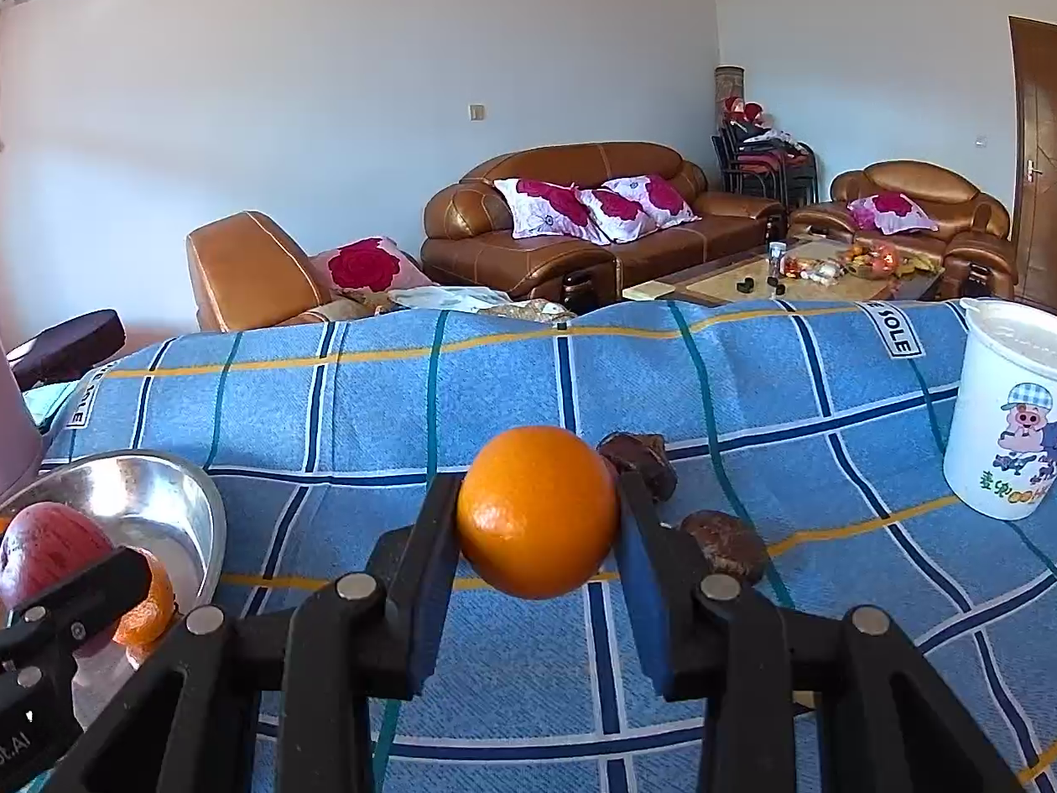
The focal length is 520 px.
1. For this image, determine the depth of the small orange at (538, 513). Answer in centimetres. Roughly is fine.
10
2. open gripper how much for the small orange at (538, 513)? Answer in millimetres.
33
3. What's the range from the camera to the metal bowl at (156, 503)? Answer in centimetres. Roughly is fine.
24
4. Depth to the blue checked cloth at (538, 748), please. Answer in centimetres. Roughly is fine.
14
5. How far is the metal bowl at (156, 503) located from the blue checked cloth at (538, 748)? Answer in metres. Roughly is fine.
0.26
